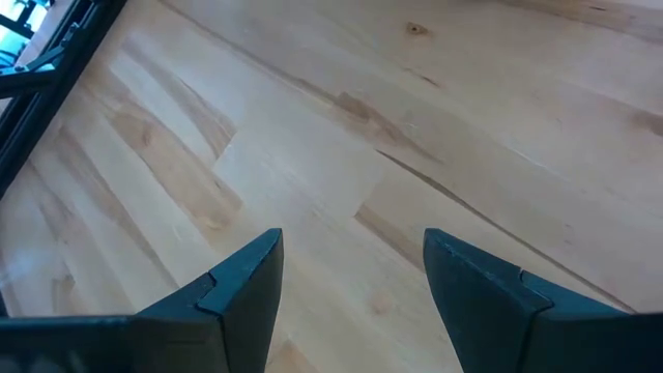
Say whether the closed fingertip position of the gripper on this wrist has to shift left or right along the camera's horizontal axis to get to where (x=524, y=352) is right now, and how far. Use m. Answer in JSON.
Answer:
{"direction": "right", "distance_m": 0.026}

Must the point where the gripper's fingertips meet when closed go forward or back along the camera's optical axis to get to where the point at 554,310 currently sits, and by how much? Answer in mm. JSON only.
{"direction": "back", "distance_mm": 50}

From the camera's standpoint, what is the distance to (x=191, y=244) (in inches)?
10.72

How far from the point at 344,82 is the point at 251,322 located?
0.205 metres

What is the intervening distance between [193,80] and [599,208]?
12.77 inches

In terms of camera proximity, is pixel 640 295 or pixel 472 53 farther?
pixel 472 53

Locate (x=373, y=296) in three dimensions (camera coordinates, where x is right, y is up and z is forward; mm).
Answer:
(26, -66, 199)

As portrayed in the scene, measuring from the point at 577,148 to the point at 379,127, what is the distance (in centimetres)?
11.0

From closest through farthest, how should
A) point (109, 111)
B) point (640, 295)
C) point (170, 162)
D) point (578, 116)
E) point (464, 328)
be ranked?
point (464, 328)
point (640, 295)
point (578, 116)
point (170, 162)
point (109, 111)

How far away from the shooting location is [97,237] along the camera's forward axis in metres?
0.327

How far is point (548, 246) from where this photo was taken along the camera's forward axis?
6.60 inches

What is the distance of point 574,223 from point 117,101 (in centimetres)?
42.3

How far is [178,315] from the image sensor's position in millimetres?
55

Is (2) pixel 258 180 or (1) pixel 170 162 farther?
(1) pixel 170 162

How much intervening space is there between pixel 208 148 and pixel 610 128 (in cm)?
27.4

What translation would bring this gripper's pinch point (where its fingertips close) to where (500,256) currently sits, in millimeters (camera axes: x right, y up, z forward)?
(80, -19, 67)

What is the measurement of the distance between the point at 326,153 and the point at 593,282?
0.537ft

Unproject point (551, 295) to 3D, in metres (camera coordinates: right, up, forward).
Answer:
(0.043, -0.021, 0.065)

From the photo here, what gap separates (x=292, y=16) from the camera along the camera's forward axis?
0.283 m

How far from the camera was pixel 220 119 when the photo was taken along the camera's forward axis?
0.955 feet

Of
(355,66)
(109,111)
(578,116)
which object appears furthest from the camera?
(109,111)

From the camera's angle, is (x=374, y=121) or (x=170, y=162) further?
(x=170, y=162)

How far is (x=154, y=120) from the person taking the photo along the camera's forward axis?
331 millimetres

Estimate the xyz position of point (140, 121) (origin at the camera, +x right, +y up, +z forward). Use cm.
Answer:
(-19.2, 6.5, 34.2)

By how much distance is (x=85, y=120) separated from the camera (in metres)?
0.388

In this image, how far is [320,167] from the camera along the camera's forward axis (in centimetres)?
23.6

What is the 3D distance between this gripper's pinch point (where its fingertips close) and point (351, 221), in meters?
0.108
